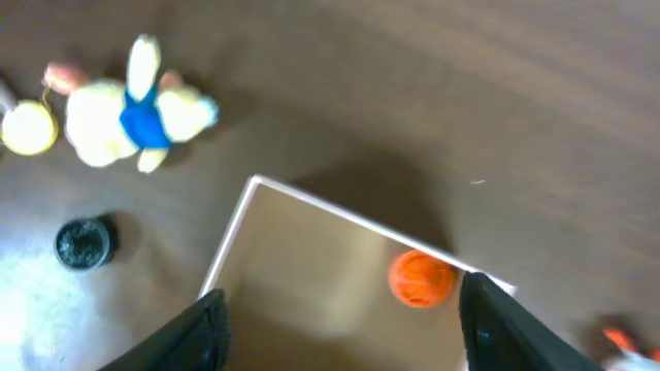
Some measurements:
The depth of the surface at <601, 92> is 31.5 cm.
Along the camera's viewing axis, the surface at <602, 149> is 31.3 cm out.
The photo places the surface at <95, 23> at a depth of 35.0 cm.
